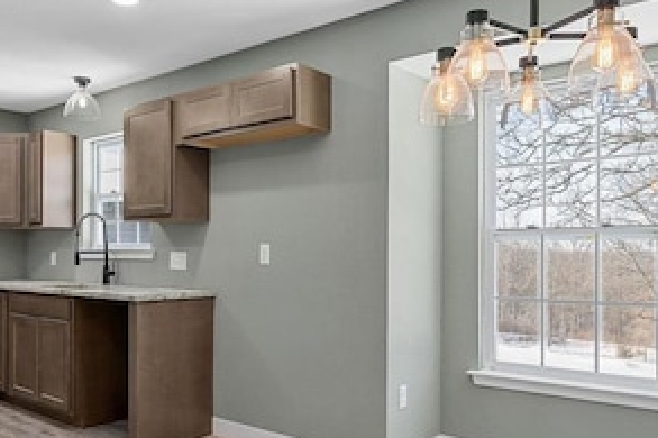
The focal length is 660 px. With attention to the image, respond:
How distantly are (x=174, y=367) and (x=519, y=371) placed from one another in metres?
2.01

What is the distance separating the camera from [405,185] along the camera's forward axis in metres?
3.61

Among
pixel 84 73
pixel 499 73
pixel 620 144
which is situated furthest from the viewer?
pixel 84 73

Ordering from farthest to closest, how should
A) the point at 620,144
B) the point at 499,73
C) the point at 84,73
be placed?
the point at 84,73 → the point at 620,144 → the point at 499,73

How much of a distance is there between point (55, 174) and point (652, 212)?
14.0 ft

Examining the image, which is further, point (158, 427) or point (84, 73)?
point (84, 73)

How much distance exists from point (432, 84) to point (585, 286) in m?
1.87

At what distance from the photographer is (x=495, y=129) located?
3.83 metres

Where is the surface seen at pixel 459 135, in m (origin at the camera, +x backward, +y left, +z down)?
(-3.92, -0.73, -0.46)

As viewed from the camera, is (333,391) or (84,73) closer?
(333,391)

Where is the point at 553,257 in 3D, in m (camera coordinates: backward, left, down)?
(-3.63, -1.18, 0.22)

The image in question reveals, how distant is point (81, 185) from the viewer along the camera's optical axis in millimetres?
5349

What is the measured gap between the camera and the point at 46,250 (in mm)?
5604

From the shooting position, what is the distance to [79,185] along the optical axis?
5.36 meters

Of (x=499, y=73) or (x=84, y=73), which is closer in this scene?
(x=499, y=73)

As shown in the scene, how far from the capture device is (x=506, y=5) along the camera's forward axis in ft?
10.4

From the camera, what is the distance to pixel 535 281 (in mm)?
3671

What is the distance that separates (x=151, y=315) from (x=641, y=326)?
262 cm

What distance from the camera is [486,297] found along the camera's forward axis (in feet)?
12.4

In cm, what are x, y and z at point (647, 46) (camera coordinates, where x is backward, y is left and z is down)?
(-343, -152, -81)

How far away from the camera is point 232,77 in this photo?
4258 mm

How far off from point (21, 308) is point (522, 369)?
340 centimetres

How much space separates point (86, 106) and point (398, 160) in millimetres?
1926
